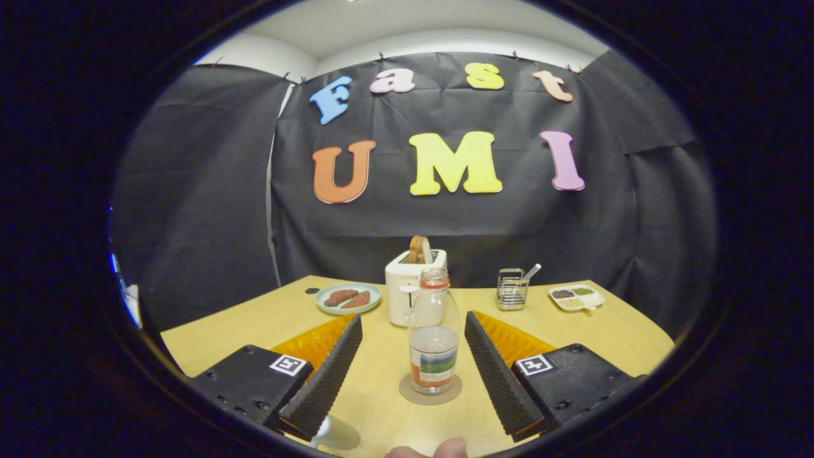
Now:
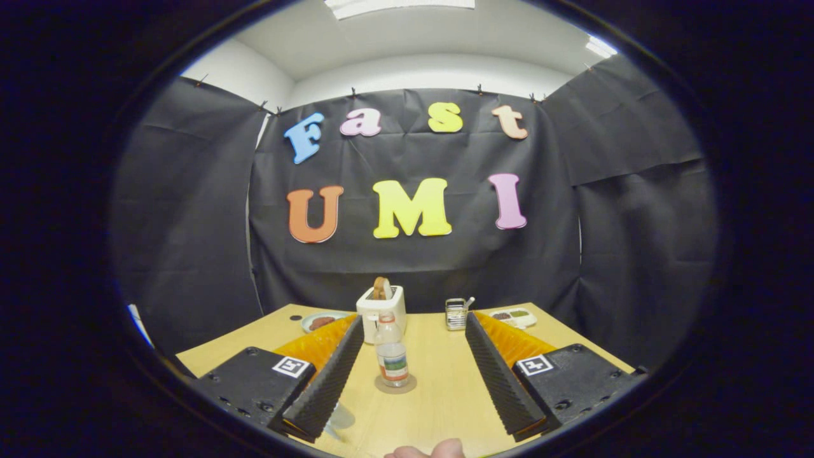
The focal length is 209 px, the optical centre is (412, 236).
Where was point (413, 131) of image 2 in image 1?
[450, 87]
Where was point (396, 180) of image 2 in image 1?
[436, 133]
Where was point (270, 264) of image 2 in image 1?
[291, 231]
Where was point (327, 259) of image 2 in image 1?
[355, 221]
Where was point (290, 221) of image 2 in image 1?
[314, 181]
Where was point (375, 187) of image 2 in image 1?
[412, 140]
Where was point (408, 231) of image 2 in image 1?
[451, 187]
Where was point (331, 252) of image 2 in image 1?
[360, 213]
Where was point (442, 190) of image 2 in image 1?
[489, 144]
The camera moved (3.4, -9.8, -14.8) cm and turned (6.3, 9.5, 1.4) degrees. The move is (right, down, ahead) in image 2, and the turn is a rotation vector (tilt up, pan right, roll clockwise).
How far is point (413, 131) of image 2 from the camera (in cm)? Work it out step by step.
Same point in image 1: (450, 87)
Lens distortion: too large to triangulate
Depth ~ 100.2 cm
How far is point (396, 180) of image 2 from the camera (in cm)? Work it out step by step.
Same point in image 1: (436, 133)
Lens distortion: too large to triangulate
Depth ~ 97.4 cm
